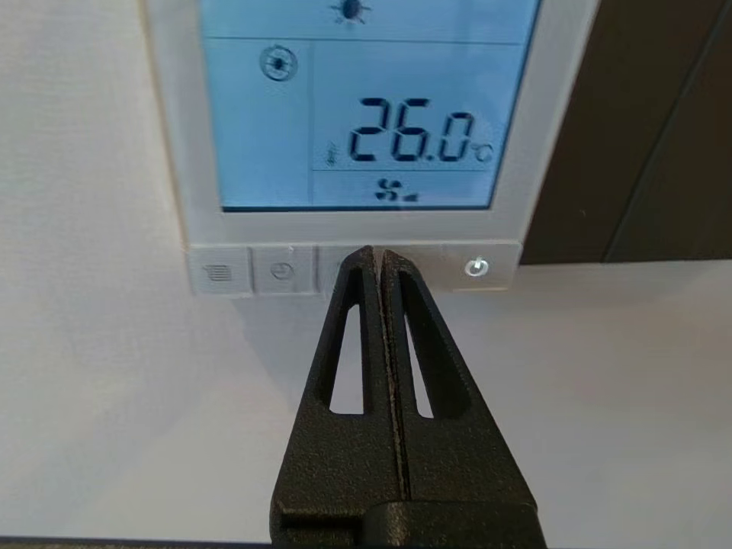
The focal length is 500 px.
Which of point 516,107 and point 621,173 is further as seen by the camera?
point 621,173

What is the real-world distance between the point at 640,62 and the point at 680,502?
0.779 ft

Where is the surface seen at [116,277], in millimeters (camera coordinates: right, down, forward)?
(-70, 1, 134)

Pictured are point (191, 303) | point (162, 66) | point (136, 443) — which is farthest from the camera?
point (136, 443)

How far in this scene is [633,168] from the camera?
4.83 inches

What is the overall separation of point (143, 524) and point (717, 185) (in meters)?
0.241

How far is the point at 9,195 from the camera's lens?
4.60 inches

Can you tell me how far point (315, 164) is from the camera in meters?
0.105

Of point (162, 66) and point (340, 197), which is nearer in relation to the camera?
point (162, 66)

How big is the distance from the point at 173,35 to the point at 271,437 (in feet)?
0.467

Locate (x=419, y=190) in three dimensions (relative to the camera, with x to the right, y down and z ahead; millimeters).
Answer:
(12, -19, 112)

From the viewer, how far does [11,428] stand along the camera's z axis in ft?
0.536

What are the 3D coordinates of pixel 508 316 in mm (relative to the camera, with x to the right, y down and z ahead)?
(45, 14, 160)

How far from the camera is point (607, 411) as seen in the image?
198 millimetres

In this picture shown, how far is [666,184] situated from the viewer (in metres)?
0.127

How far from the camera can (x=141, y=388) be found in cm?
16.1

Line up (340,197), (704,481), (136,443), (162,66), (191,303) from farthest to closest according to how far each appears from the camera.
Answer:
(704,481) → (136,443) → (191,303) → (340,197) → (162,66)

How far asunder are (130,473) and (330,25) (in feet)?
0.584

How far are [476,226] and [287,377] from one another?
3.33 inches

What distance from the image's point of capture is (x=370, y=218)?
4.52 inches

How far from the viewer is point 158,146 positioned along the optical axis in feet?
0.377

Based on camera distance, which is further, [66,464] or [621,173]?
[66,464]

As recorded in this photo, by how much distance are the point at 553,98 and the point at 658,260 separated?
0.224ft
